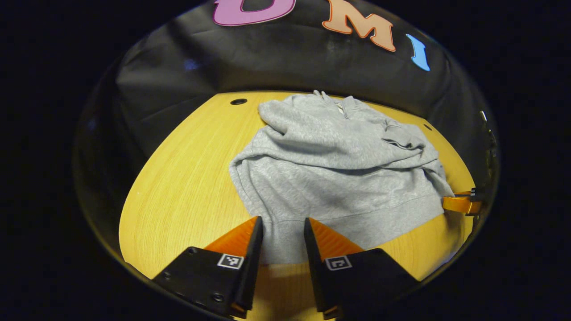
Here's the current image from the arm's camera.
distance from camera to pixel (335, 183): 0.180 m.
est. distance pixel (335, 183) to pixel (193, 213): 0.193 m.
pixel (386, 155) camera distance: 0.187 m.
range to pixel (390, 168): 0.199 m.
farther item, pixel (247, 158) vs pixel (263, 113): Pixel (263, 113).
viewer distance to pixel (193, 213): 0.145 m.
